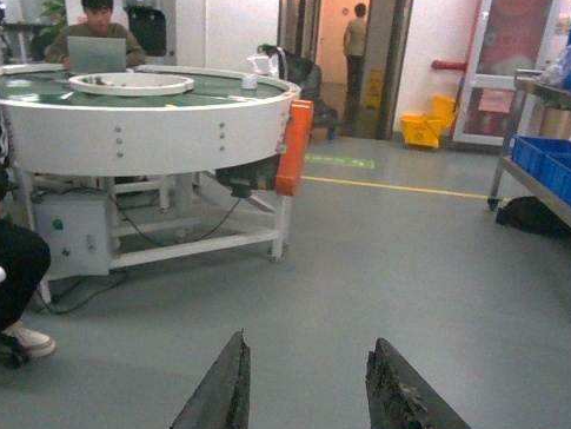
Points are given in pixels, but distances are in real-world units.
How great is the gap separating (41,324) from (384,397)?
2.02 metres

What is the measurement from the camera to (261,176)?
2148mm

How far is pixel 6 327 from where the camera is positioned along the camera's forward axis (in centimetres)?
156.8

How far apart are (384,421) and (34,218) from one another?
1.90 metres

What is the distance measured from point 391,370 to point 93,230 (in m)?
1.87

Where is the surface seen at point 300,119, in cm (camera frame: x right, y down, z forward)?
(6.5, -41.9, 213.9)

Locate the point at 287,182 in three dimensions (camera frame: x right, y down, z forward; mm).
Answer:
(7, -140, 2110)

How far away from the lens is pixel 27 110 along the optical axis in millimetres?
1565

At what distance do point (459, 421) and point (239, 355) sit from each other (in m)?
0.04

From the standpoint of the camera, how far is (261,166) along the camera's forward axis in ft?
7.04

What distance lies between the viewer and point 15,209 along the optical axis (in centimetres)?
171.1

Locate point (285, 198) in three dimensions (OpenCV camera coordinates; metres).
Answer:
(-0.004, -0.078, 2.429)

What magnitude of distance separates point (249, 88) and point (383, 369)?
2616 millimetres

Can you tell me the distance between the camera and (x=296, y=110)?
214.3cm

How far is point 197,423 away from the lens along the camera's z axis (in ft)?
0.23

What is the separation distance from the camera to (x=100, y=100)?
6.479 ft

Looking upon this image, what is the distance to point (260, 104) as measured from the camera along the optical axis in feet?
6.31
